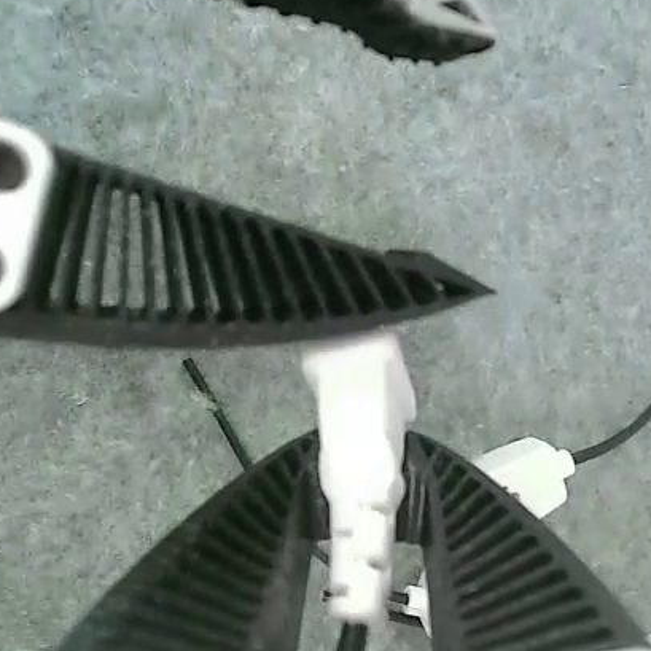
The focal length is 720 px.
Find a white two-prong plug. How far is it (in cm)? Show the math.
Pixel: (357, 389)
Edge pixels: (354, 339), (383, 595)
Size in pixels = √((383 - 354)² + (595 - 339)²) = 258 px
Real size ≈ 3.8 cm
Depth = focal length · real size / size in pixels = 720 · 3.8 / 258 = 10.6 cm
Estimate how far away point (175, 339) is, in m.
0.095
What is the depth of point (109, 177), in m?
0.088
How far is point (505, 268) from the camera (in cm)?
31.3
